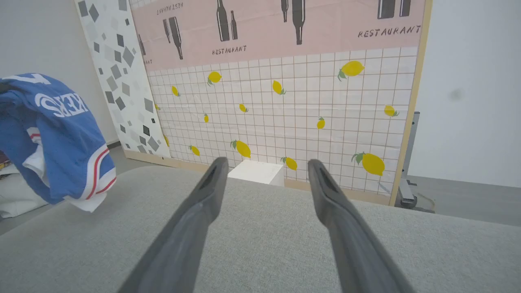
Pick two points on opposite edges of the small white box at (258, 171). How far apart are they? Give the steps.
Physical span: about 24.0 cm
Opposite edges: (233, 168), (283, 175)
Span in the image = sqrt((283 - 233)^2 + (175 - 168)^2) = 50 px
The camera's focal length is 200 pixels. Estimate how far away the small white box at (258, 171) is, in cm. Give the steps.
Depth = focal length * physical span / span in the image = 200 * 24.0 / 50 = 96.0 cm
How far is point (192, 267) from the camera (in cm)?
6.6
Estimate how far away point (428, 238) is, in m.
0.26
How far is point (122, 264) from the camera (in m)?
0.26
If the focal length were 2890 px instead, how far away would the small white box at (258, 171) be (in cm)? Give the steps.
Depth = focal length * physical span / span in the image = 2890 * 24.0 / 50 = 1387.2 cm
